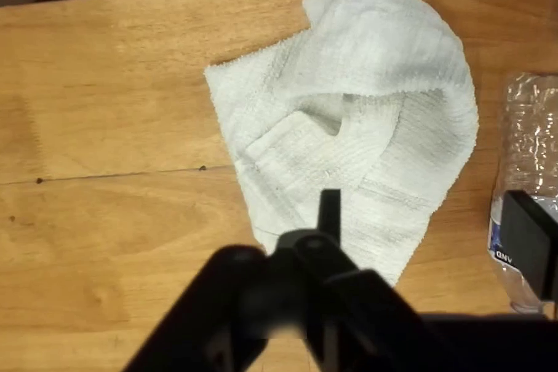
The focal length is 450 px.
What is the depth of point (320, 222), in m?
0.140
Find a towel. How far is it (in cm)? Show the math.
Pixel: (382, 47)
Edge pixels: (236, 172), (475, 95)
Apparent size = √((475 - 236)² + (172 - 95)²) = 251 px
Actual size ≈ 18.8 cm
Depth = focal length × actual size / apparent size = 450 × 18.8 / 251 = 33.7 cm
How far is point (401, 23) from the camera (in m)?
0.315
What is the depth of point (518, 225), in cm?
15.2
